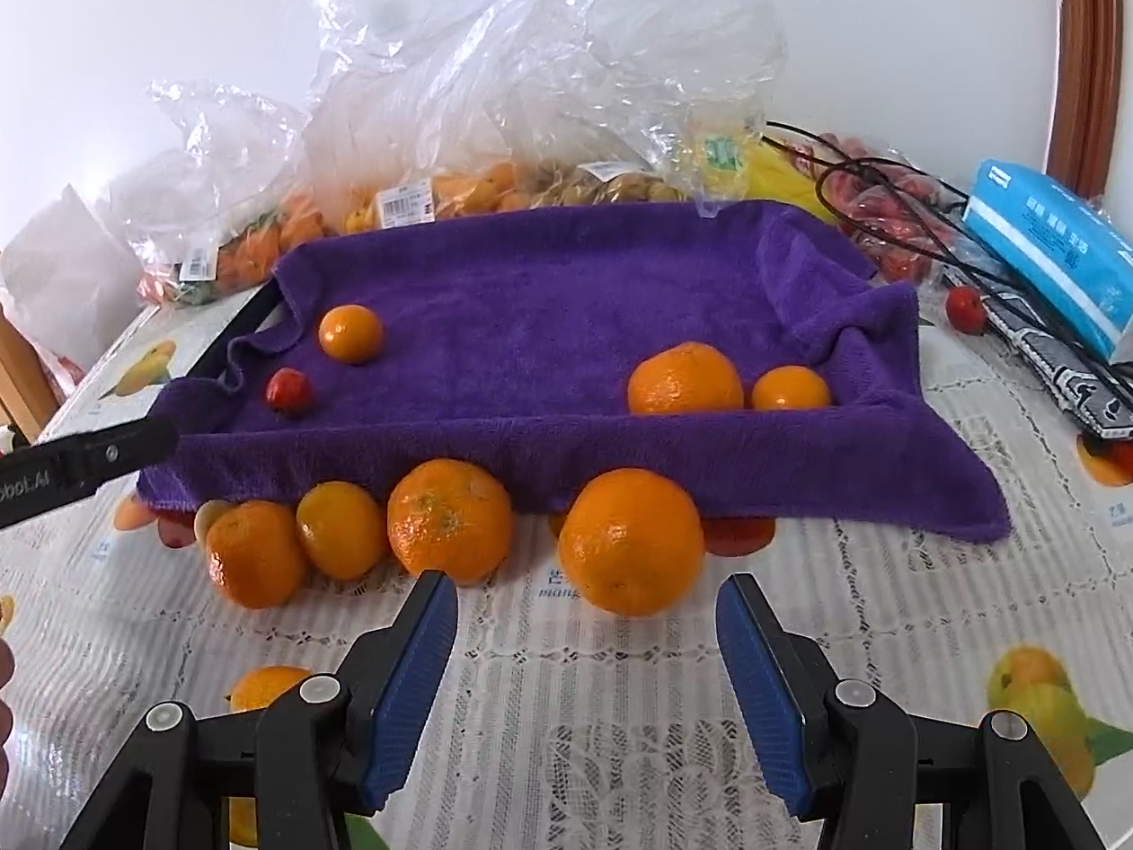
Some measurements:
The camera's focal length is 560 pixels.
**If the red fruit @ 967,315 had to be moved to sit on the centre marker, should it go right or left?**
left

**If the camera swivels sideways, in which direction, right or left, is the red fruit @ 967,315 lost before it is ever centred?**
left

**If the red fruit @ 967,315 were picked up and set down right beside the large orange @ 632,538, would it have moved mostly away from the camera or toward the camera?**
toward the camera

